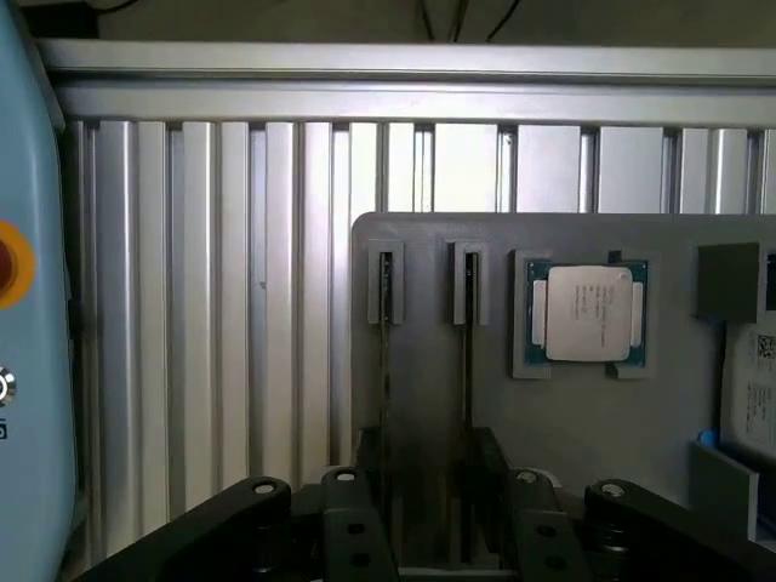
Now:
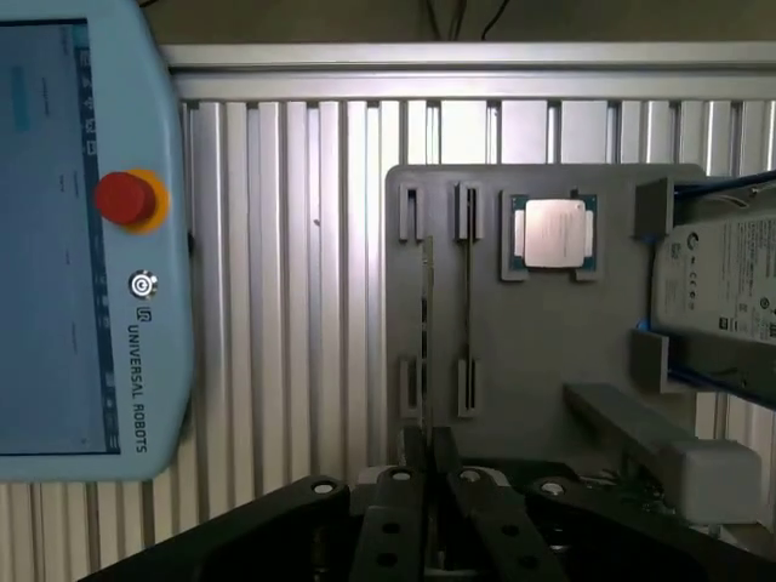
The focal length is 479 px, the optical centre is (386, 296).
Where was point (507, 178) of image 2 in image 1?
[522, 234]
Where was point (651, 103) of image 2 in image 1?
[723, 132]
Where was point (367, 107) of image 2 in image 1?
[334, 130]
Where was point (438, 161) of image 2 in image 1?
[429, 205]
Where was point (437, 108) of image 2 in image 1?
[429, 133]
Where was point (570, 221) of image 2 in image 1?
[610, 296]
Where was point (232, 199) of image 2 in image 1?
[146, 252]
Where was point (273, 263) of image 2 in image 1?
[201, 341]
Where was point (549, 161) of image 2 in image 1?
[582, 209]
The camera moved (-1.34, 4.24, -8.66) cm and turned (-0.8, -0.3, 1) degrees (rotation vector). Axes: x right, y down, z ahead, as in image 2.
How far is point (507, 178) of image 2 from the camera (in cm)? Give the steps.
Match in image 1: (522, 234)
Lens distortion: small
With the camera's turn undone = (522, 234) rotated by (0.8, 0.3, -1) degrees = (524, 225)
Parallax in y = 225 − 178 = 47 px
Pixels from centre = 225 − 296 = -71 px
Depth = (focal length × move down − pixels from centre × move ahead) ÷ parallax = (479 × 4.24 − (-71) × (-8.66)) ÷ 47 = (2030.96 − 614.86) ÷ 47 = 1416.1 ÷ 47 = 30.1 cm
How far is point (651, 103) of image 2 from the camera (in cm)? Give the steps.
Match in image 1: (723, 132)
Lens distortion: small
With the camera's turn undone = (723, 132) rotated by (0.8, 0.3, -1) degrees = (725, 118)
Parallax in x = 725 − 651 = 74 px
Pixels from centre = 725 − 386 = 339 px
Depth = (focal length × move right − pixels from centre × move ahead) ÷ parallax = (479 × (-1.34) − 339 × (-8.66)) ÷ 74 = (-641.86 − (-2935.74)) ÷ 74 = 2293.88 ÷ 74 = 31.0 cm
